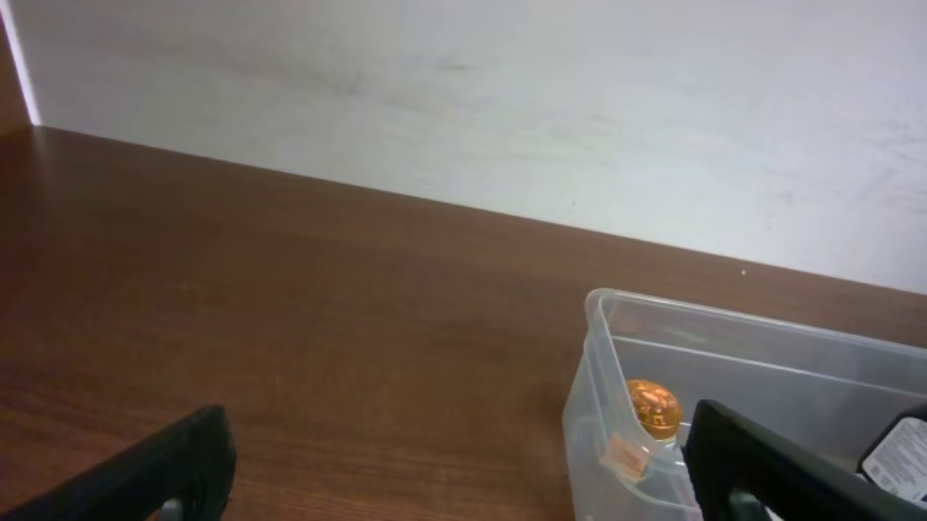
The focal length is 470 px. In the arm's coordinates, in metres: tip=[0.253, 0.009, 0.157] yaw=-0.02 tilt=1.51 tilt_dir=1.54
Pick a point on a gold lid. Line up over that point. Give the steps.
Gold lid: pixel (658, 410)
Spot straight below the gripper: below the image
Offset right in the image ≈ 0.142 m
Offset up in the image ≈ 0.139 m
Image right, in the arm's axes = (cos(yaw), sin(yaw)) = (cos(-0.02), sin(-0.02)) = (1.000, -0.020)
Image up, in the arm's axes = (-sin(yaw), cos(yaw)) = (0.020, 1.000)
Move = offset right × image right + offset up × image up = 0.142 × (1.000, -0.020) + 0.139 × (0.020, 1.000) = (0.145, 0.136) m
Target = tip + move = (0.253, 0.009) + (0.145, 0.136) = (0.398, 0.145) m
Length of the move = √(0.145² + 0.136²) = 0.199 m
Lined up already (within 0.02 m)? 0.199 ≥ 0.02, so no
